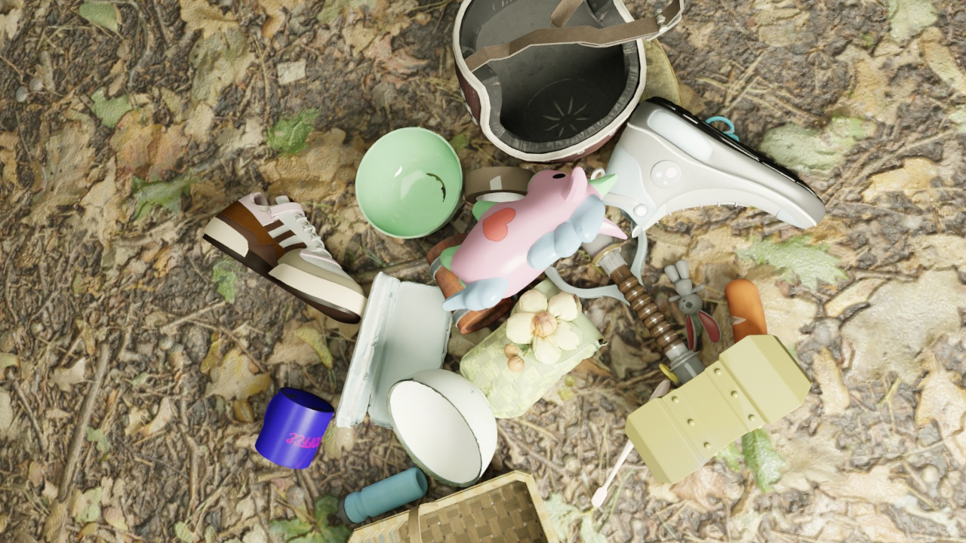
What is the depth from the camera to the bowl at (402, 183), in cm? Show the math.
Opposite edges: (407, 127), (407, 239)
True size across the view ~ 15.3 cm
Size in the image = 239 - 127 = 112 px
Focal length ~ 690 px
Depth = focal length * true size / size in the image = 690 * 15.3 / 112 = 94.3 cm
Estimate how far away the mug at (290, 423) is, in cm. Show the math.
Opposite edges: (309, 392), (276, 464)
True size across the view ~ 11.0 cm
Size in the image = sqrt((309 - 276)**2 + (464 - 392)**2) = 79 px
Depth = focal length * true size / size in the image = 690 * 11.0 / 79 = 96.1 cm
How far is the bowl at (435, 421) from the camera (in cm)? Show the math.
Opposite edges: (442, 369), (442, 483)
True size across the view ~ 14.2 cm
Size in the image = 483 - 369 = 114 px
Depth = focal length * true size / size in the image = 690 * 14.2 / 114 = 85.9 cm
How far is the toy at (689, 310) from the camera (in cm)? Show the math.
Opposite edges: (679, 259), (714, 343)
True size across the view ~ 11.1 cm
Size in the image = sqrt((714 - 679)**2 + (343 - 259)**2) = 91 px
Depth = focal length * true size / size in the image = 690 * 11.1 / 91 = 84.2 cm
